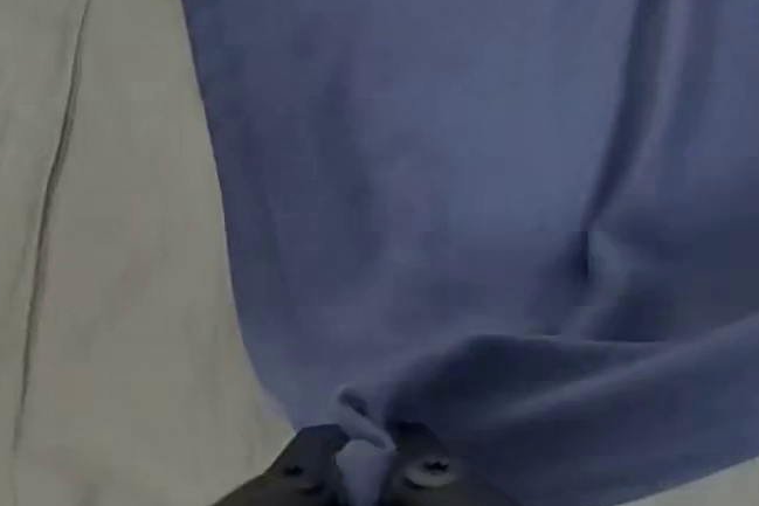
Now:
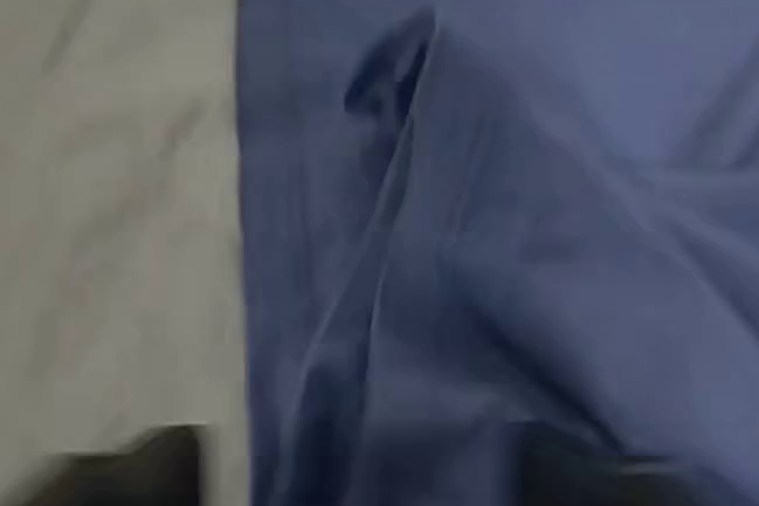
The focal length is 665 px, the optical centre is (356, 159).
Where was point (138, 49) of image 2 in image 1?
[94, 358]
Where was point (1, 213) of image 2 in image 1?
out of view
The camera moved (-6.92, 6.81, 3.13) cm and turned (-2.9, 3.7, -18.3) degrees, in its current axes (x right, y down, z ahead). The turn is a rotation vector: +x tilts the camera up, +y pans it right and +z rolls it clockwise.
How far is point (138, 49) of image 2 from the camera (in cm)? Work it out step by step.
Match in image 1: (94, 358)
Lens distortion: too large to triangulate
Depth by eye: about 22.2 cm
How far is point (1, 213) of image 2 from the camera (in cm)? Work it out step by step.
Match in image 1: out of view, so can't triangulate
Depth by eye: about 18.6 cm
